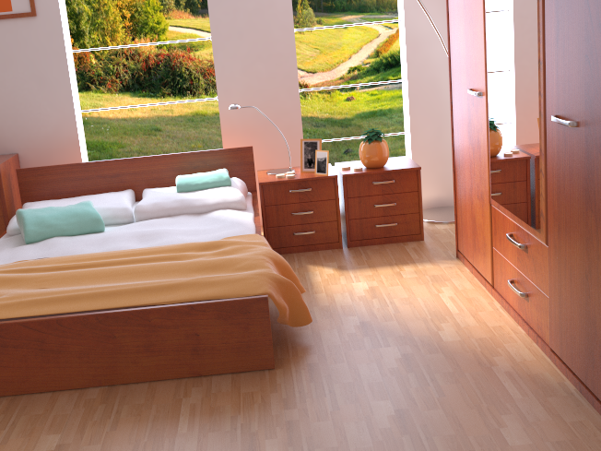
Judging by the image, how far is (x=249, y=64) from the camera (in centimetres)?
504

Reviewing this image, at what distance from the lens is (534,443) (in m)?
2.50

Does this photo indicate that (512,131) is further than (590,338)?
Yes

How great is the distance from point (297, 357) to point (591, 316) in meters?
1.14

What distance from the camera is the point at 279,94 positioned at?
5097 millimetres

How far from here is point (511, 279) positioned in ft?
11.2

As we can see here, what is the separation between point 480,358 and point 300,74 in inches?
174

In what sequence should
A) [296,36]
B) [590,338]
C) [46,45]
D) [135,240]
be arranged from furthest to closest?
[296,36] > [46,45] > [135,240] > [590,338]

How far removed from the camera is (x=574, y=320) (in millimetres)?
2766

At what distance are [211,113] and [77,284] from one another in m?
4.03

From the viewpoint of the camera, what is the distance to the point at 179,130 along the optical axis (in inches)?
283

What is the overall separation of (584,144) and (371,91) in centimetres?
461

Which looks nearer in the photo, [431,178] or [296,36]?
[431,178]

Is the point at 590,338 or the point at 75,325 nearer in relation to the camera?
the point at 590,338

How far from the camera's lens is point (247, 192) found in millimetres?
4798

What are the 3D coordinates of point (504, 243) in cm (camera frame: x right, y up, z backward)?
(86, -7, -348)

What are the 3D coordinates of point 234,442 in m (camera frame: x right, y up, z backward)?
(-0.21, -0.70, -2.64)

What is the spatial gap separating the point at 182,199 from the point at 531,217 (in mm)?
2024

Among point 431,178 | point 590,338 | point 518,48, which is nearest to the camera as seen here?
point 590,338

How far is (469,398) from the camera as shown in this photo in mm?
2803

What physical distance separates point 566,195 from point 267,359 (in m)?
1.24

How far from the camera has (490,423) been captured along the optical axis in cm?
263

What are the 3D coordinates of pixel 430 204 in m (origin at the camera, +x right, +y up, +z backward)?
(0.84, 0.14, -5.35)
